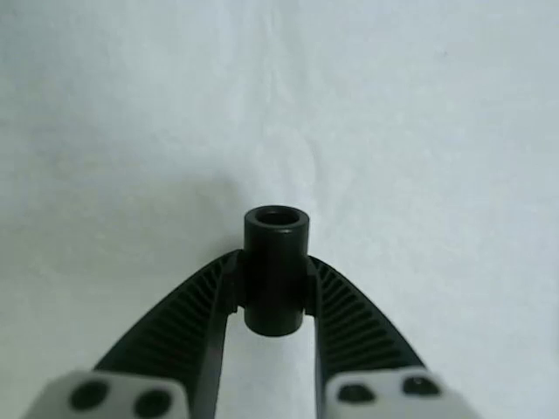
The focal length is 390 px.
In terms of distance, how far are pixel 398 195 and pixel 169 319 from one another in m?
0.093

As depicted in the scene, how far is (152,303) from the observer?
0.150 metres

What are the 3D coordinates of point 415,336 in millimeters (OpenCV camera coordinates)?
(51, 50, 157)

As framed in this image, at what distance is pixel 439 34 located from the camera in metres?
0.142

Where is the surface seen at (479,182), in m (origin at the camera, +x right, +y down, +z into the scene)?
(0.073, -0.010, 0.149)

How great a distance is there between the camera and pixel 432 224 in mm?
151

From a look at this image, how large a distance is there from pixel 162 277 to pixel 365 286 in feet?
0.255

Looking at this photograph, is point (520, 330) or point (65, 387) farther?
point (520, 330)

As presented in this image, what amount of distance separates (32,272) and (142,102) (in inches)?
2.98

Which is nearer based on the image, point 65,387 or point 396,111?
point 65,387

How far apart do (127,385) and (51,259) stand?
0.093 meters

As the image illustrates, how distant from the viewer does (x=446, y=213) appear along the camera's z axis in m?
0.150

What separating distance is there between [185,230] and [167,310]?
0.047 m

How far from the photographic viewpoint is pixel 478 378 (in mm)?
159

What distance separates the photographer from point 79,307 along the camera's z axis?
0.491ft

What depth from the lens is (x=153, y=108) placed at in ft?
0.463

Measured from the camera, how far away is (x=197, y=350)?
0.090 m

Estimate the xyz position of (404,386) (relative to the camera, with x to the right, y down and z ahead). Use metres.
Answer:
(0.022, 0.034, 0.076)

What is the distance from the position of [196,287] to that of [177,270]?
0.126 feet

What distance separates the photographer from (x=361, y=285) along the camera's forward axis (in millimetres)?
153
